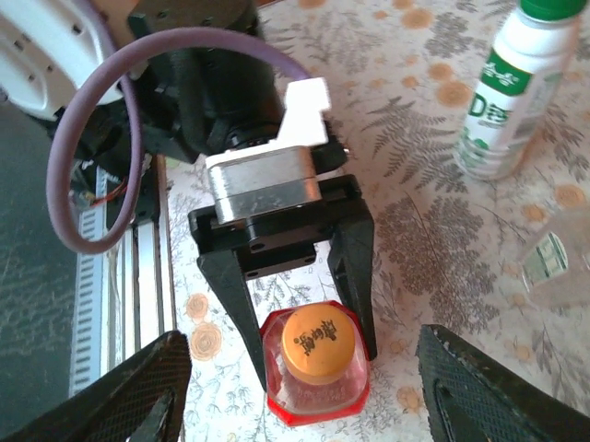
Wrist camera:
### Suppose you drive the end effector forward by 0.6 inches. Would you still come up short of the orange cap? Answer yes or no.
yes

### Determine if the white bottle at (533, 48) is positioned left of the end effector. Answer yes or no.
no

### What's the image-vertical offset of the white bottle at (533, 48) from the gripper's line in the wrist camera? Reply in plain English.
It's 2.7 inches up.

